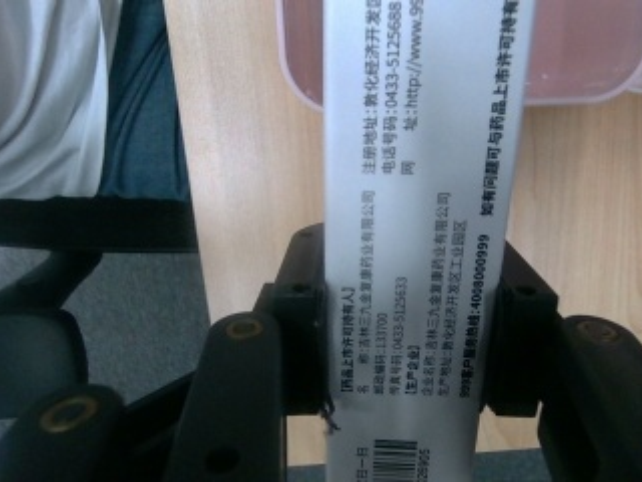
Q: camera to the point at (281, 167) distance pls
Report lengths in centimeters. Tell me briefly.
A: Somewhere near 31.7 cm.
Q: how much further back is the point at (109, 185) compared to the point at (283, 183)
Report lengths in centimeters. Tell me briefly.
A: by 8.7 cm
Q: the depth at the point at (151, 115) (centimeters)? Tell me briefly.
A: Roughly 36.3 cm.
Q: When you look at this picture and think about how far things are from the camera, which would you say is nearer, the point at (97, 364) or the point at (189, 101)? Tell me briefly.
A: Should be the point at (189, 101).
